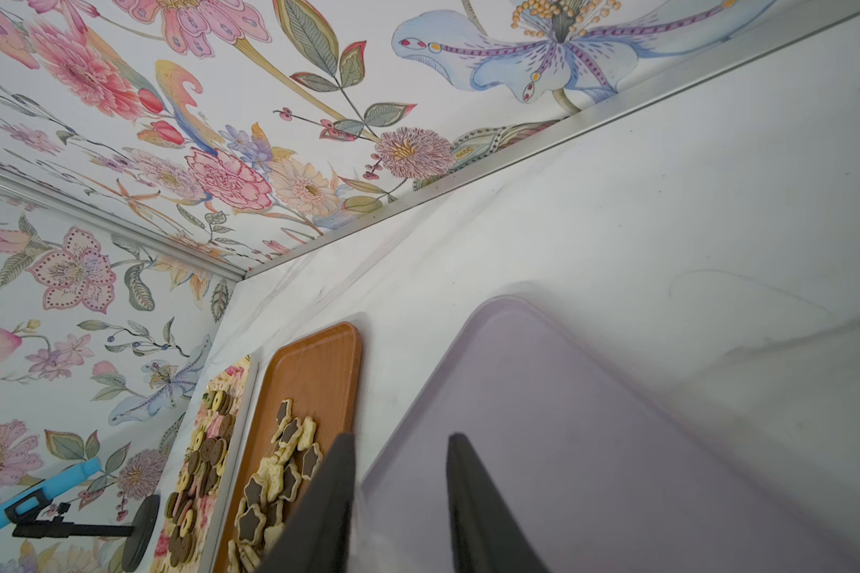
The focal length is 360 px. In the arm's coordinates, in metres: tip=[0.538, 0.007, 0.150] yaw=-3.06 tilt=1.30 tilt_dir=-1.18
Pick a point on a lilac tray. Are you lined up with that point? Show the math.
Lilac tray: at (632, 509)
Spot straight below the gripper: (607, 511)
Error right in the picture ~ 0.011 m
Error up in the picture ~ 0.000 m
Picture right, in the arm's axes = (cos(yaw), sin(yaw)) = (cos(-3.06), sin(-3.06)) = (-0.997, -0.082)
Picture up, in the arm's axes = (-sin(yaw), cos(yaw)) = (0.082, -0.997)
Move = error right * picture right + error up * picture up = 0.011 * (-0.997, -0.082) + 0.000 * (0.082, -0.997) = (-0.011, -0.001) m
Goal = tip + move = (0.538, 0.007) + (-0.011, -0.001) = (0.527, 0.006) m
Distance to move = sqrt((-0.011)**2 + (-0.001)**2) = 0.011 m
Lined up (within 0.02 m)? 0.011 < 0.02, so yes
